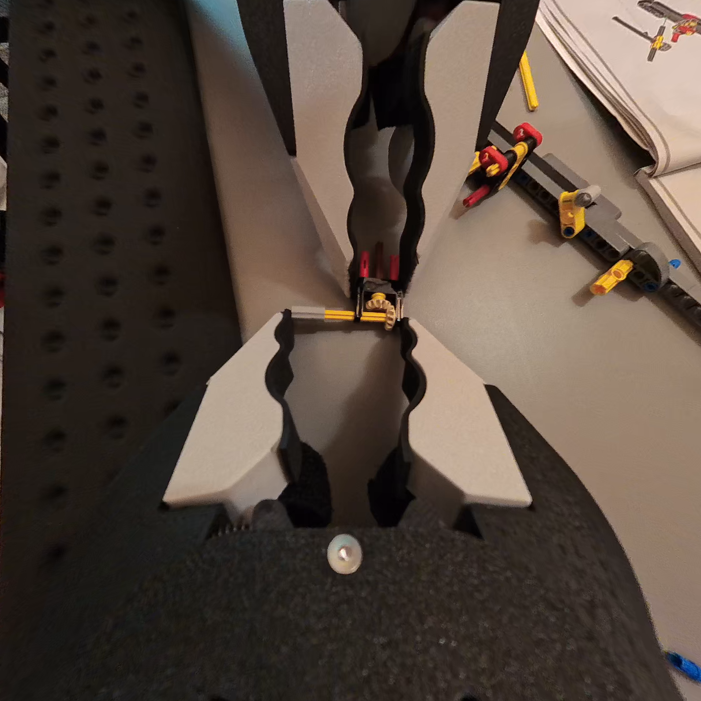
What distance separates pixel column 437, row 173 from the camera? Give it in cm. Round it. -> Close to 12 centimetres.
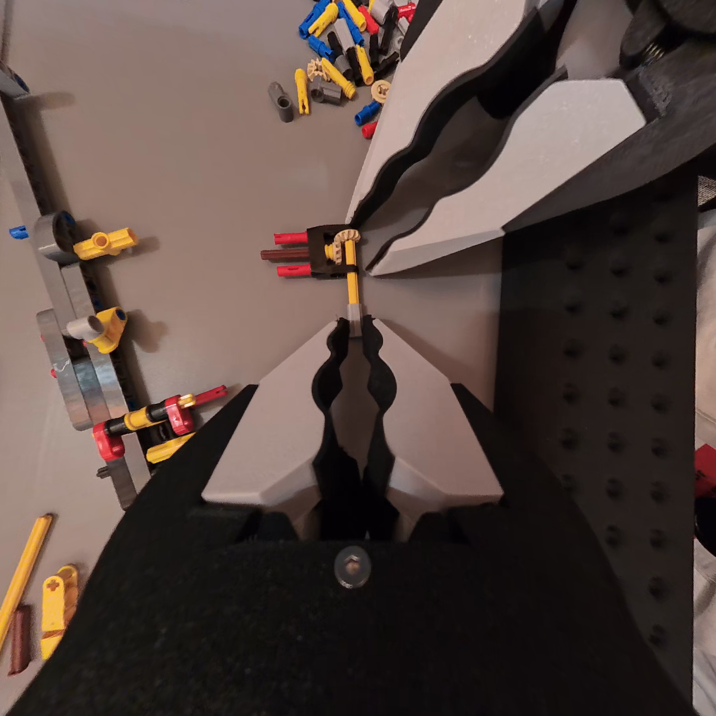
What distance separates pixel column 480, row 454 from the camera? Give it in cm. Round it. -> Close to 7 centimetres.
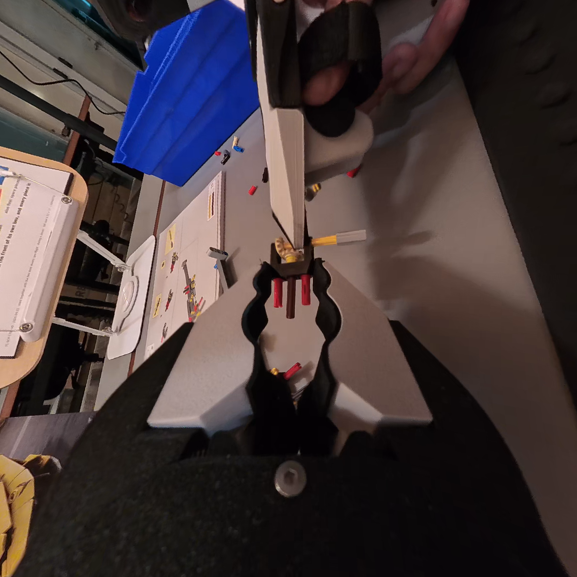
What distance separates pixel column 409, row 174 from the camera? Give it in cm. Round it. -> Close to 17 centimetres.
